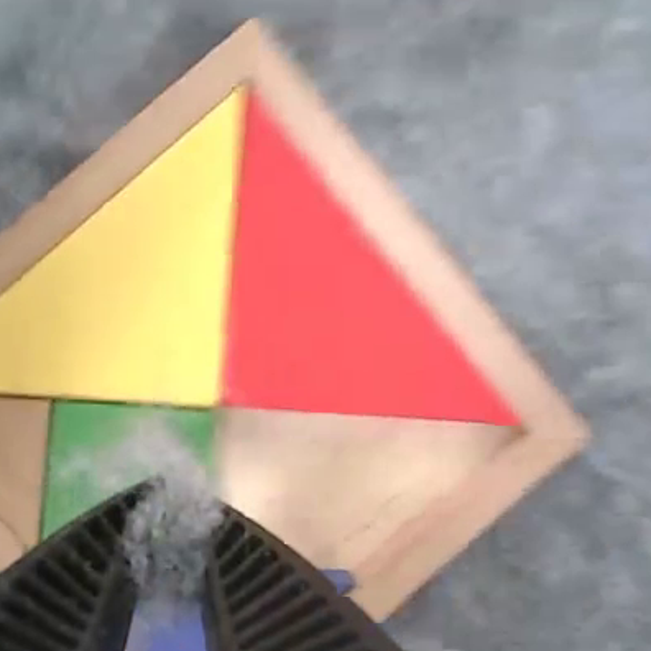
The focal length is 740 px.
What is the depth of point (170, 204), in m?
0.164
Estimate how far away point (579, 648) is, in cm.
17.9
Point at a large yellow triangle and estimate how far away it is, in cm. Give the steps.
Location: (115, 319)
Edge pixels: (71, 235), (216, 401)
Apparent size = √((216 - 71)² + (401 - 235)²) = 220 px
Actual size ≈ 4.9 cm
Depth = focal length × actual size / apparent size = 740 × 4.9 / 220 = 16.5 cm
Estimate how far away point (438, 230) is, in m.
0.175
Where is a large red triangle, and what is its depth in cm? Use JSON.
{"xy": [331, 336], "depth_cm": 16.8}
